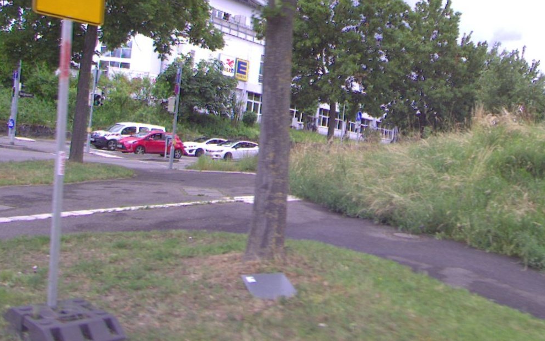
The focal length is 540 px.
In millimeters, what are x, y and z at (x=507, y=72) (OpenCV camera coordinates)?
(8960, -3638, 19687)

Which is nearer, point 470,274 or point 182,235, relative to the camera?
point 470,274

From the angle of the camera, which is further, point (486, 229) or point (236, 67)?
point (236, 67)

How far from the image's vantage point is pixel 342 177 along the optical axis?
41.8 feet

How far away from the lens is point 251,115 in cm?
5151

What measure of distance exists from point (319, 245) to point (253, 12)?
3.05 meters

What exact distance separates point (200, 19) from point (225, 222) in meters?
8.47

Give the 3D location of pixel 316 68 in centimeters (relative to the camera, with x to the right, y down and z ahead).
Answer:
(230, -507, 2800)

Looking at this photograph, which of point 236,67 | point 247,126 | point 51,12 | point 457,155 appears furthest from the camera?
point 236,67

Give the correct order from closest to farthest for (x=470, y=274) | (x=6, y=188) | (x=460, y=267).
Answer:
(x=470, y=274) → (x=460, y=267) → (x=6, y=188)

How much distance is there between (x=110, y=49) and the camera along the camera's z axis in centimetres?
2023

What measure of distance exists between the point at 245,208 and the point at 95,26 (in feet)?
23.7

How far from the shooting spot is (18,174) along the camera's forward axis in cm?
1284

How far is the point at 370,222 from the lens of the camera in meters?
10.4

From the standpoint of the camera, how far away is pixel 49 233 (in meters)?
7.50

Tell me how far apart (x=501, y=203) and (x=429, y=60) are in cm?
2828

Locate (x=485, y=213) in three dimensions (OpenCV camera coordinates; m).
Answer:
(3.98, 0.79, 9.74)

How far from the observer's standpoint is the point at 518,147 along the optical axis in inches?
440

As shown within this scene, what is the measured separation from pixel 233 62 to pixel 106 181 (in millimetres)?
42292

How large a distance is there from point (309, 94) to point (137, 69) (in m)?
25.6

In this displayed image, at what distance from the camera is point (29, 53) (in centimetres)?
1687

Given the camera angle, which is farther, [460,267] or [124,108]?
[124,108]

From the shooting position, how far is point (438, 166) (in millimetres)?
12292
